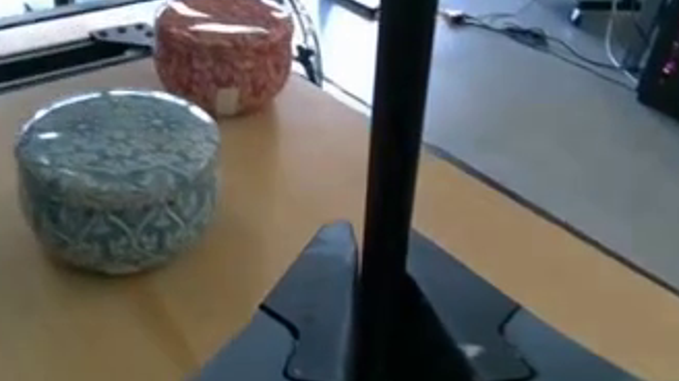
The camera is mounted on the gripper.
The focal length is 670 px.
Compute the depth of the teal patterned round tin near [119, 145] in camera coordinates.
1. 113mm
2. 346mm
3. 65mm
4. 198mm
4
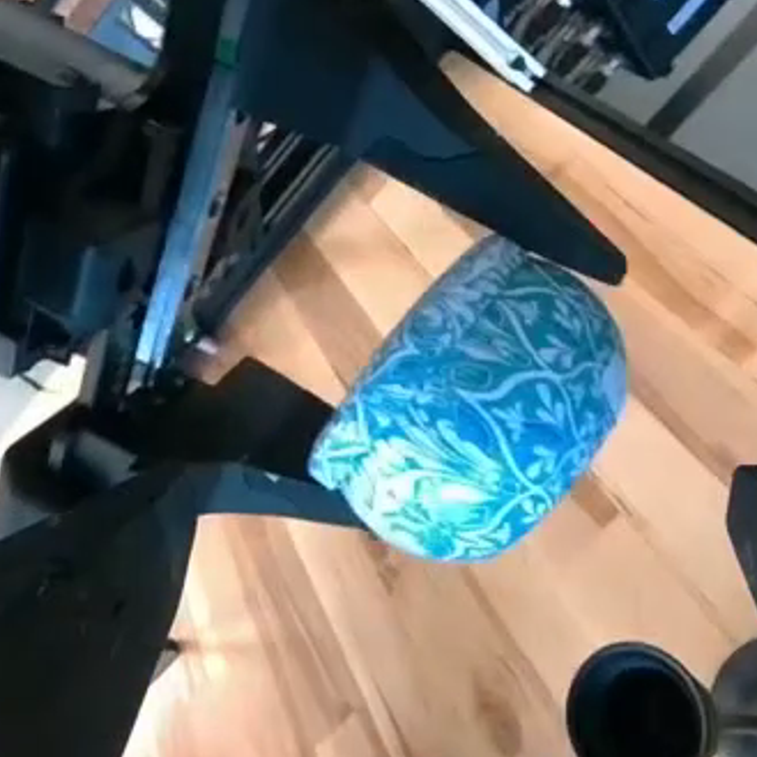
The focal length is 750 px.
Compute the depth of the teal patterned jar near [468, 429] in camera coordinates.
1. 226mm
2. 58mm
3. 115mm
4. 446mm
3
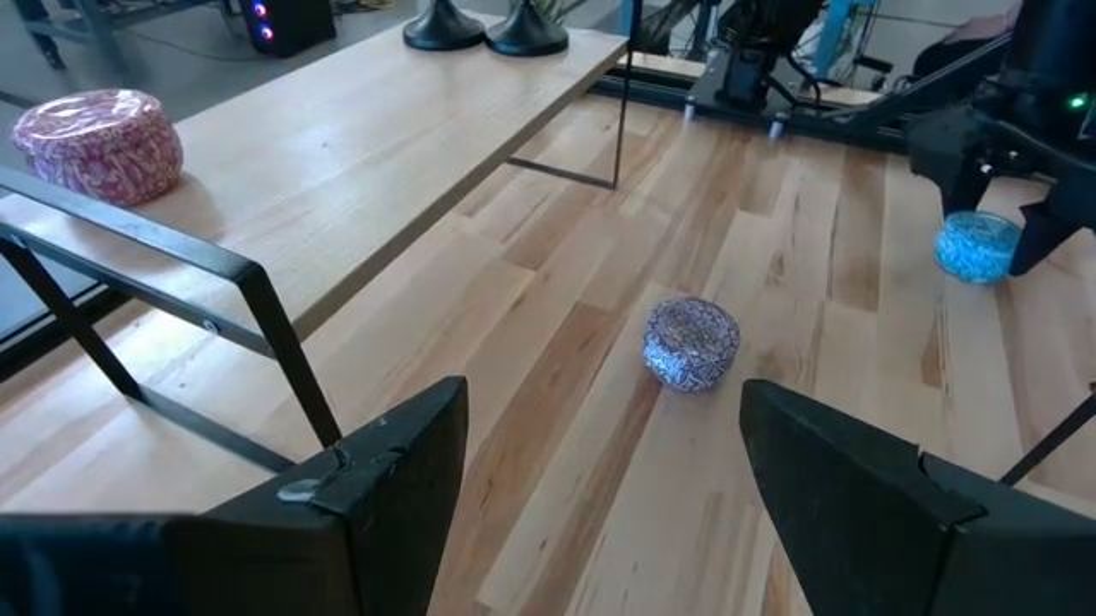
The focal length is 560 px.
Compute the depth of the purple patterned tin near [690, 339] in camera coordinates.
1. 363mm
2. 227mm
1
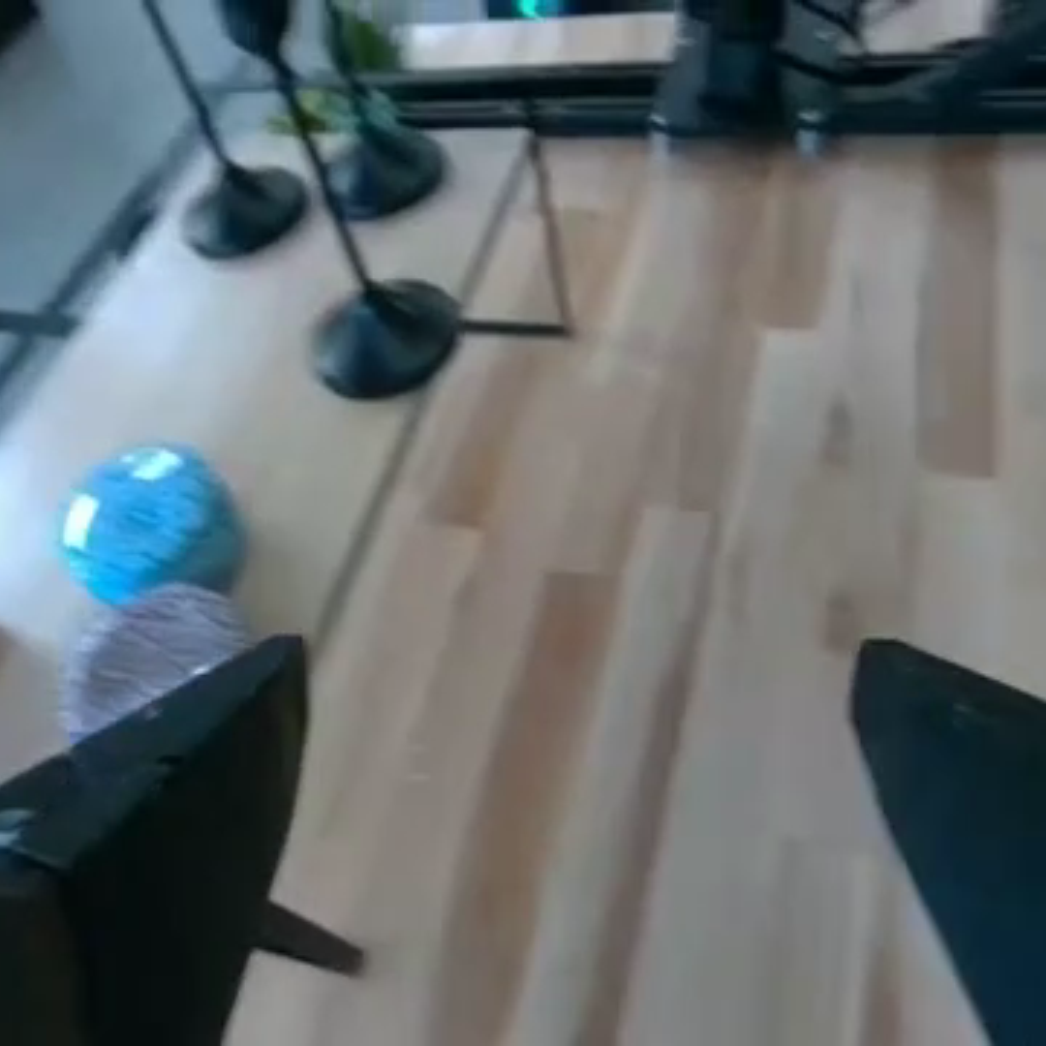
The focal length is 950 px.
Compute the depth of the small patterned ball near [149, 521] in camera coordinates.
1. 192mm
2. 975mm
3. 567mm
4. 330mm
4
